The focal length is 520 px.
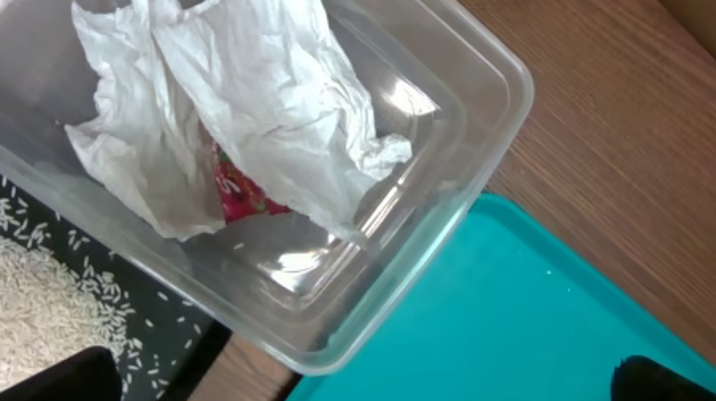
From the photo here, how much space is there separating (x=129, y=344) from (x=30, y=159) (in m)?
0.125

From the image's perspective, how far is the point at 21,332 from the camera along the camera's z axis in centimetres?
30.7

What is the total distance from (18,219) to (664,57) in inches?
17.93

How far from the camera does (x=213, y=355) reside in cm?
33.2

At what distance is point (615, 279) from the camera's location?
0.381 m

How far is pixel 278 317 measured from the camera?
0.331 meters

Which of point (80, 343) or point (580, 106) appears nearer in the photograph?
point (80, 343)

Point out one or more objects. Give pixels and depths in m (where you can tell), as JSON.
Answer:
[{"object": "clear tub", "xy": [477, 59]}, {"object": "crumpled napkin", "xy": [240, 97], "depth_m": 0.280}, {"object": "teal tray", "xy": [496, 368], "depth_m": 0.364}, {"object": "red scrap", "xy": [237, 197], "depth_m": 0.276}]

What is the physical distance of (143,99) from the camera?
303 mm

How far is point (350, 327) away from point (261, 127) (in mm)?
120

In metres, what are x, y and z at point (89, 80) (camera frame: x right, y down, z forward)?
(-0.162, -0.073, 0.313)

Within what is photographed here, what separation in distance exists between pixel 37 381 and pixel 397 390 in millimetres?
304

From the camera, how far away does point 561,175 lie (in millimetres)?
371

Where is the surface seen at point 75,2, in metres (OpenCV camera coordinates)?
(-0.170, -0.120, 0.311)

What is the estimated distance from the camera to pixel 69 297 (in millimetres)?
314

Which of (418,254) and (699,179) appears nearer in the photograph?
(418,254)

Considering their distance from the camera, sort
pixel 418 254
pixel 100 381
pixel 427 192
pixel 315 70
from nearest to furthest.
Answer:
pixel 100 381 < pixel 418 254 < pixel 315 70 < pixel 427 192

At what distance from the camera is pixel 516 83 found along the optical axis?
0.251 metres
